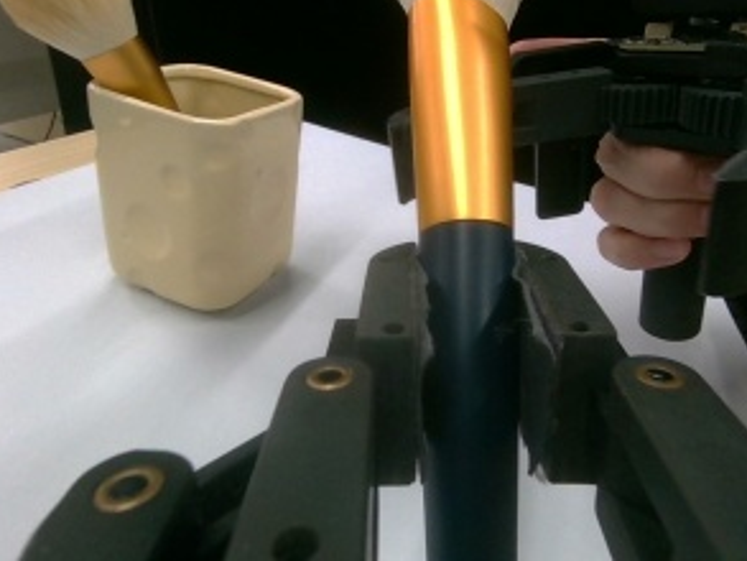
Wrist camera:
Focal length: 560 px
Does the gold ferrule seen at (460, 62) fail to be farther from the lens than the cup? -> yes
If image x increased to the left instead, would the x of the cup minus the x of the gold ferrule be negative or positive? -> positive
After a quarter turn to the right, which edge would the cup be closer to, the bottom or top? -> top
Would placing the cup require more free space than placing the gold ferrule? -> yes
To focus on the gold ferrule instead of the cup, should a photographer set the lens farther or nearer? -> nearer
